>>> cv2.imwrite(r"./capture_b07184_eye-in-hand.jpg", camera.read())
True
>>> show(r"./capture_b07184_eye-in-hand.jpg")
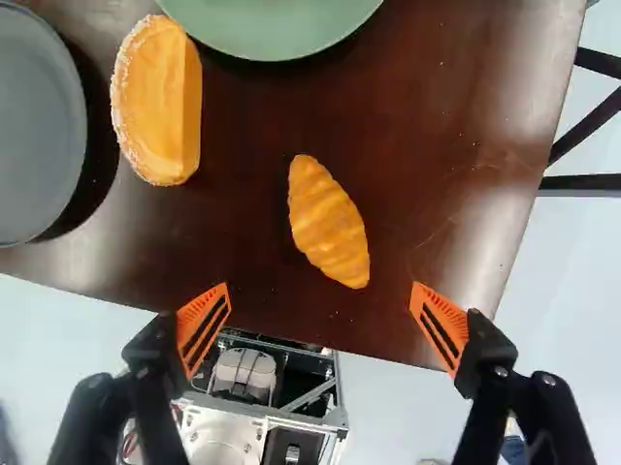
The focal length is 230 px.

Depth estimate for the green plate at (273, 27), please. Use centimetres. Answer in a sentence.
Relative to the camera, the green plate at (273, 27) sits at a depth of 21.7 centimeters.
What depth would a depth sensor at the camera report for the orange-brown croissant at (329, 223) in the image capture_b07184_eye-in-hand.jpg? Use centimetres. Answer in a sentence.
Along the camera's viewing axis, the orange-brown croissant at (329, 223) in the image capture_b07184_eye-in-hand.jpg is 20.6 centimeters out.
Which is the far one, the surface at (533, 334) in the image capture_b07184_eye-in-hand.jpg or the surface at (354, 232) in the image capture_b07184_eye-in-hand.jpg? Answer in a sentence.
Of the surface at (533, 334) in the image capture_b07184_eye-in-hand.jpg and the surface at (354, 232) in the image capture_b07184_eye-in-hand.jpg, the more remote from the camera is the surface at (533, 334) in the image capture_b07184_eye-in-hand.jpg.
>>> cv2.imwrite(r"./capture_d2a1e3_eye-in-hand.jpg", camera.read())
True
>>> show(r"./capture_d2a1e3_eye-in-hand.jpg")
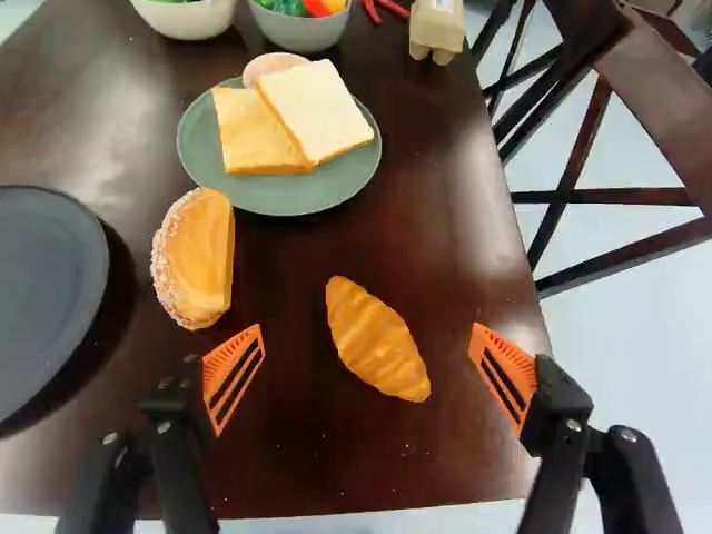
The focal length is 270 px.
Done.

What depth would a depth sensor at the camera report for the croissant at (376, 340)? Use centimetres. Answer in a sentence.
The photo places the croissant at (376, 340) at a depth of 23.3 centimeters.
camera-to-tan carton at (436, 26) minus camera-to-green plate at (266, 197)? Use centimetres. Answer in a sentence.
The front-to-back separation from the green plate at (266, 197) back to the tan carton at (436, 26) is 10.5 centimeters.
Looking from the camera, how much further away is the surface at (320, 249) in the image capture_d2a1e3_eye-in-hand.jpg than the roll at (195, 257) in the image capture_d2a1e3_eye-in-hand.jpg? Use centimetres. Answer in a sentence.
From the viewpoint, the surface at (320, 249) in the image capture_d2a1e3_eye-in-hand.jpg is farther than the roll at (195, 257) in the image capture_d2a1e3_eye-in-hand.jpg by approximately 8.3 centimeters.
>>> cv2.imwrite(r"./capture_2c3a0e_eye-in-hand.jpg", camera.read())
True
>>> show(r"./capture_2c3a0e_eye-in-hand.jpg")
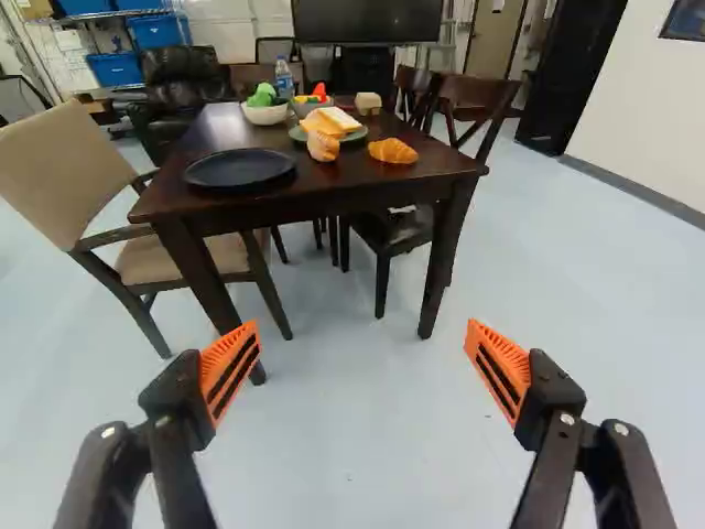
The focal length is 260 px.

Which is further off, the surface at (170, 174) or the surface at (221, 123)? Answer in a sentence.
For the surface at (170, 174) versus the surface at (221, 123), the deeper object is the surface at (221, 123).
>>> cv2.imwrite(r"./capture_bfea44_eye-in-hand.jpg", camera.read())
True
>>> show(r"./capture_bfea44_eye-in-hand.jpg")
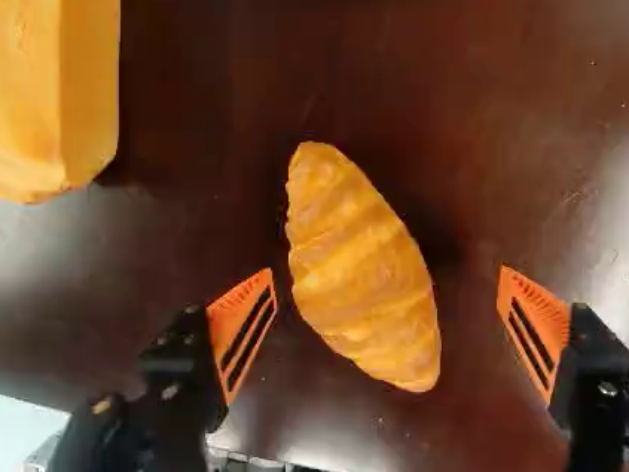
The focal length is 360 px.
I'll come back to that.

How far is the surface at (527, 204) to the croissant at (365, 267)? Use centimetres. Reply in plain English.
Straight-line distance, the surface at (527, 204) to the croissant at (365, 267): 9.9 centimeters.
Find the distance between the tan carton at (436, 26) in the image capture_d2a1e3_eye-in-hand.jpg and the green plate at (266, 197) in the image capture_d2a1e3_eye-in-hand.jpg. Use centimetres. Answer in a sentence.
The estimated distance from the green plate at (266, 197) in the image capture_d2a1e3_eye-in-hand.jpg to the tan carton at (436, 26) in the image capture_d2a1e3_eye-in-hand.jpg is 40.7 centimeters.
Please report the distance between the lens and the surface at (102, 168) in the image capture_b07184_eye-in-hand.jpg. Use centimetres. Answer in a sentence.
In camera coordinates, the surface at (102, 168) in the image capture_b07184_eye-in-hand.jpg has a depth of 24.5 centimeters.
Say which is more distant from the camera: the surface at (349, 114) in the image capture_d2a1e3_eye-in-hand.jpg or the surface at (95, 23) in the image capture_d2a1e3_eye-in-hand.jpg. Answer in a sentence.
From the camera's viewpoint, the farther of the surface at (349, 114) in the image capture_d2a1e3_eye-in-hand.jpg and the surface at (95, 23) in the image capture_d2a1e3_eye-in-hand.jpg is the surface at (95, 23) in the image capture_d2a1e3_eye-in-hand.jpg.
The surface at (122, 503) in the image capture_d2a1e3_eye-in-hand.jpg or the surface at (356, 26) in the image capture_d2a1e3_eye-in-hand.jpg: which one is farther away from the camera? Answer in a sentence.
As for the surface at (122, 503) in the image capture_d2a1e3_eye-in-hand.jpg and the surface at (356, 26) in the image capture_d2a1e3_eye-in-hand.jpg, the farther away is the surface at (356, 26) in the image capture_d2a1e3_eye-in-hand.jpg.
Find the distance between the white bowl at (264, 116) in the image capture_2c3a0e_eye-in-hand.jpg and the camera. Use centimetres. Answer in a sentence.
The camera sees the white bowl at (264, 116) in the image capture_2c3a0e_eye-in-hand.jpg at a depth of 91.3 centimeters.
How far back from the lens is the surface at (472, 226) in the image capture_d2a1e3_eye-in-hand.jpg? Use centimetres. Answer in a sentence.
The surface at (472, 226) in the image capture_d2a1e3_eye-in-hand.jpg lies at roughly 35.4 centimeters from the camera.
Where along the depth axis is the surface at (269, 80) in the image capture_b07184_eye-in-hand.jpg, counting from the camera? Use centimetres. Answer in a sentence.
The surface at (269, 80) in the image capture_b07184_eye-in-hand.jpg is at a depth of 23.0 centimeters.
